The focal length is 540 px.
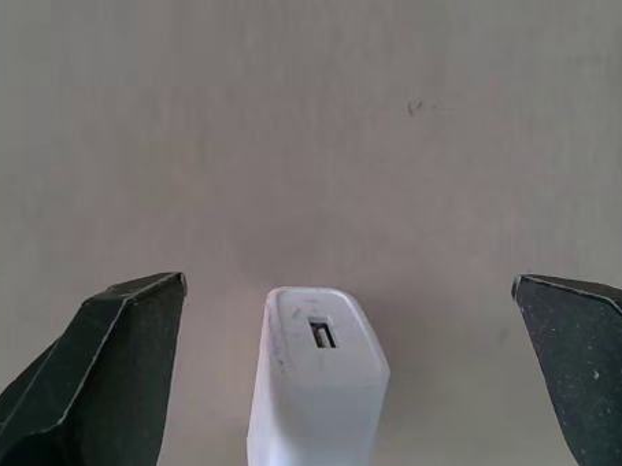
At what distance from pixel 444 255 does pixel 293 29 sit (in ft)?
0.225

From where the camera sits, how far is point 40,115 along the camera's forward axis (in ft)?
0.353

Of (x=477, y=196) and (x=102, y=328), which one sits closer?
(x=102, y=328)

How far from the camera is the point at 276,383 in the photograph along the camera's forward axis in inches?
3.92

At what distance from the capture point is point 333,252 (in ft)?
0.445

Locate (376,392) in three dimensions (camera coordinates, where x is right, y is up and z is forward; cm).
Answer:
(1.2, -2.9, 9.7)

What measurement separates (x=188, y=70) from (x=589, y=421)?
0.315 feet

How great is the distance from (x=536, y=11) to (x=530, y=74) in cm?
1.4

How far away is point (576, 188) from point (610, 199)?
0.036 ft

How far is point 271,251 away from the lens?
0.132 metres

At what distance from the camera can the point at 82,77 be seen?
0.107m

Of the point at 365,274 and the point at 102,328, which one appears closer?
the point at 102,328

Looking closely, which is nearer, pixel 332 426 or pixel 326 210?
pixel 332 426

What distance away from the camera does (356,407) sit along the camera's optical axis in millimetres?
98

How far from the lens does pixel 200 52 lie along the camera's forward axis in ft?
0.361

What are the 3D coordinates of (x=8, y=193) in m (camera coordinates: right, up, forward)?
(-0.063, 0.008, 0.112)

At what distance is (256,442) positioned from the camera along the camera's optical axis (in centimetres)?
11.9
